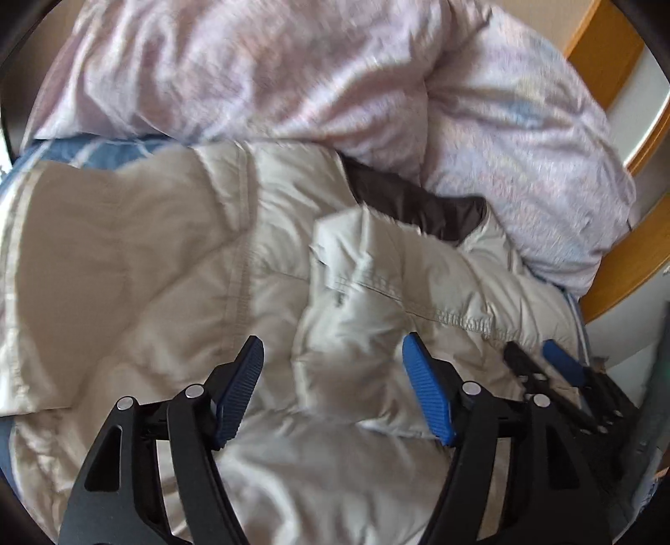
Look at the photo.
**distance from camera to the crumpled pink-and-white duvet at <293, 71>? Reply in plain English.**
Relative to the camera, the crumpled pink-and-white duvet at <293, 71> sits at a depth of 7.2 inches.

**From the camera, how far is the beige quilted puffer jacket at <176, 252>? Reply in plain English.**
The beige quilted puffer jacket at <176, 252> appears at a camera distance of 5.8 inches.

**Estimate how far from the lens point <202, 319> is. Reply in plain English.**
The camera sees point <202, 319> at a depth of 5.2 inches.

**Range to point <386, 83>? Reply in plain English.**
By my estimate, point <386, 83> is 7.9 inches from the camera.

